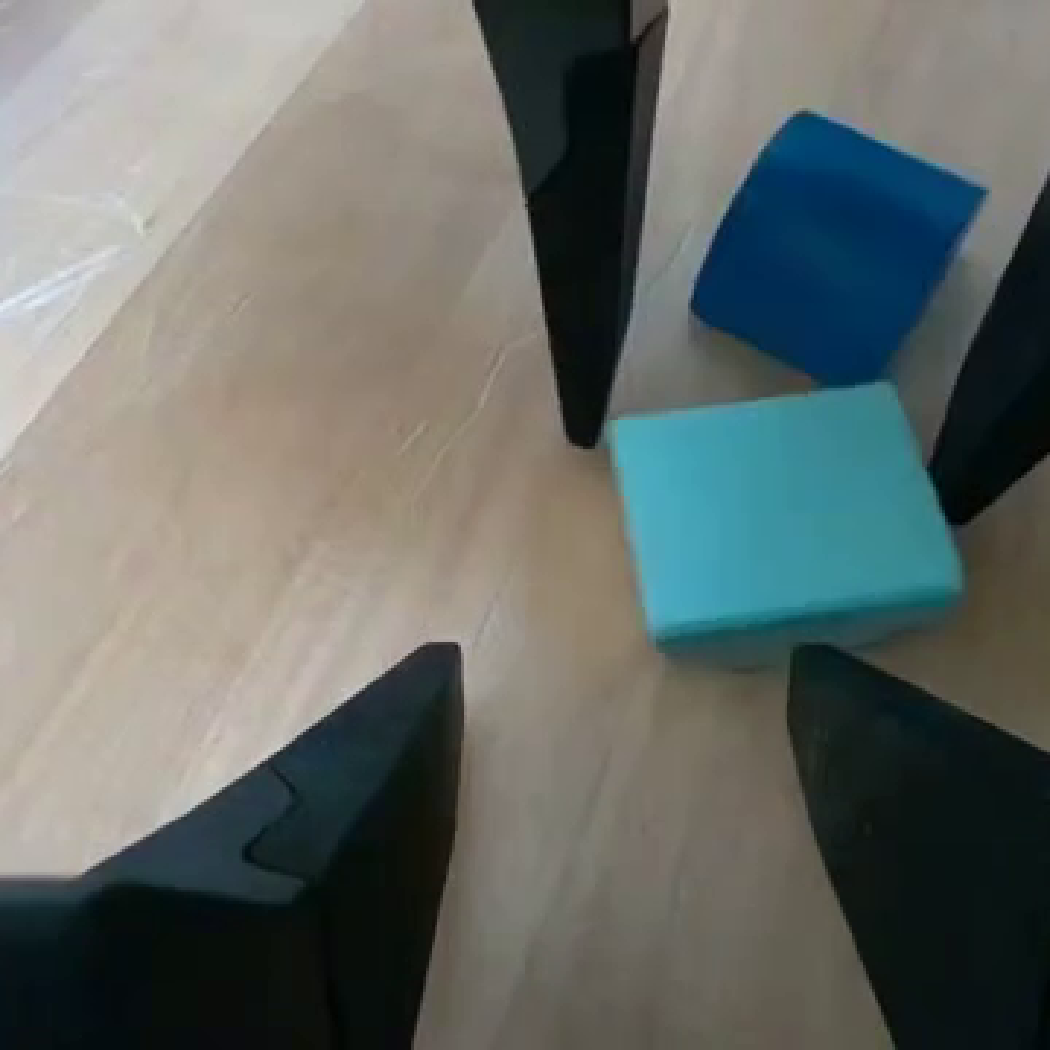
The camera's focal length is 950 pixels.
Determine whether the dark blue cylinder seen at (x=838, y=240) is narrower than 0.07 m. Answer yes or no.
Yes
Quick one: depth of the light blue cube seen at (x=786, y=520) (m)? Tell me briefly.
Around 0.109 m.
What depth would a depth sensor at the camera report for the dark blue cylinder seen at (x=838, y=240) (m)? Tell me briefly.
Somewhere near 0.124 m.
